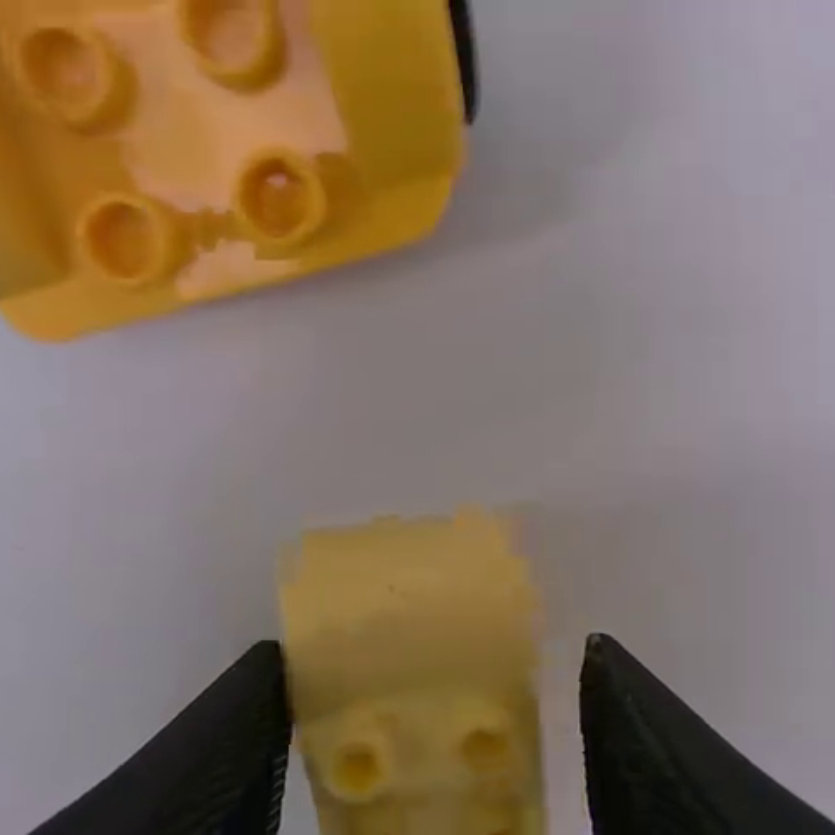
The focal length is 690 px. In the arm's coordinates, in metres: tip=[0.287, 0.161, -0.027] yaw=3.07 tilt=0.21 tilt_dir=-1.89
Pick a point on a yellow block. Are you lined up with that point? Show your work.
Yellow block: pixel (414, 628)
Where the gripper would land: (435, 675)
Gap right in the image ~ -0.003 m
Gap up in the image ~ 0.013 m
Image right, in the arm's axes = (cos(yaw), sin(yaw)) = (cos(3.07), sin(3.07)) = (-0.997, 0.072)
Image up, in the arm's axes = (-sin(yaw), cos(yaw)) = (-0.072, -0.997)
Move = gap right * image right + gap up * image up = -0.003 * (-0.997, 0.072) + 0.013 * (-0.072, -0.997) = (0.002, -0.013) m
Target = tip + move = (0.287, 0.161) + (0.002, -0.013) = (0.289, 0.148) m
Length of the move = sqrt(0.002**2 + (-0.013)**2) = 0.013 m
Lined up (within 0.02 m)? 0.013 < 0.02, so yes
